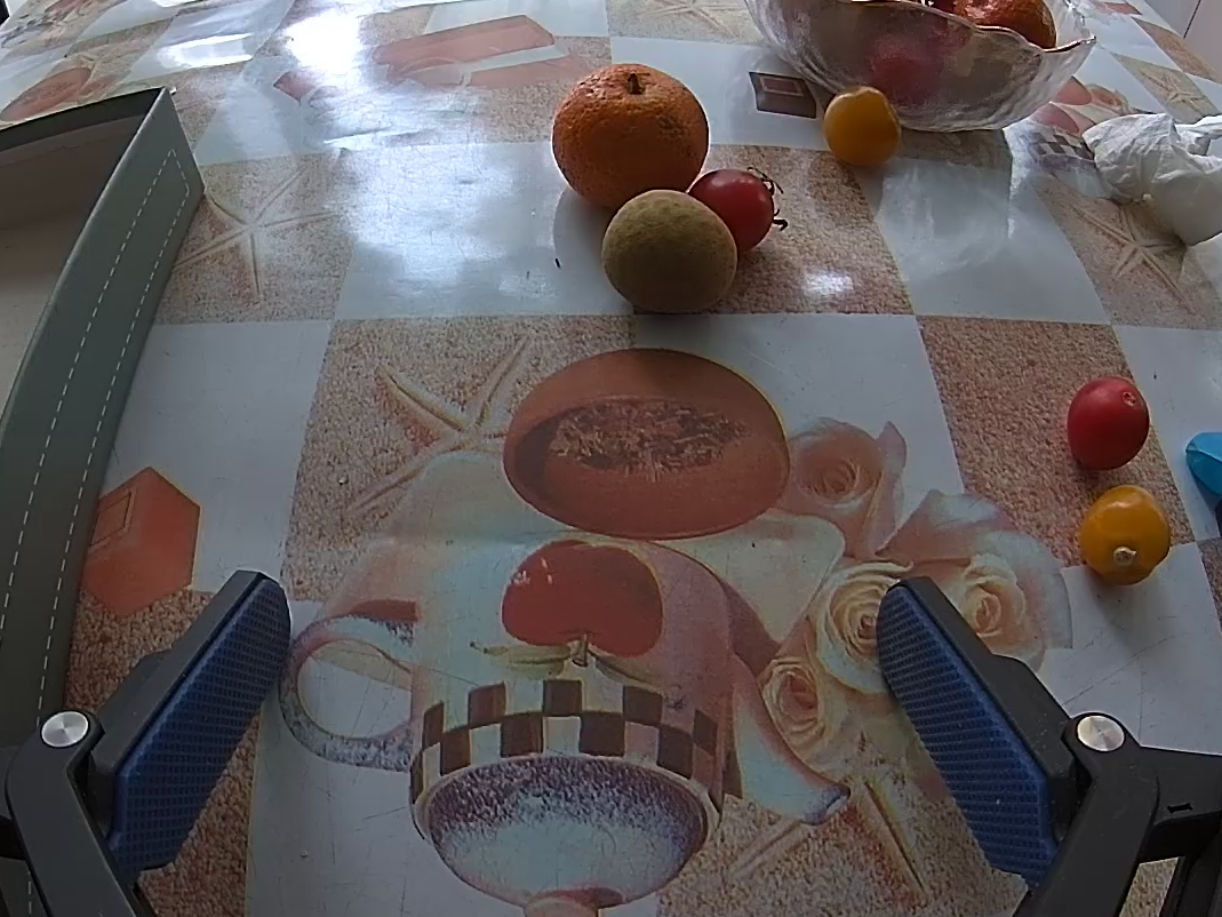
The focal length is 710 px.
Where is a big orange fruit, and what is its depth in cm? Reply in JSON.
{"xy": [627, 125], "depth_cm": 14.8}
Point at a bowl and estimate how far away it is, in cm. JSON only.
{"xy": [950, 73], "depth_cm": 16.0}
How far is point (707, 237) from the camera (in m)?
0.14
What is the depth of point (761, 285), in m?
0.15
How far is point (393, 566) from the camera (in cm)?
11.7
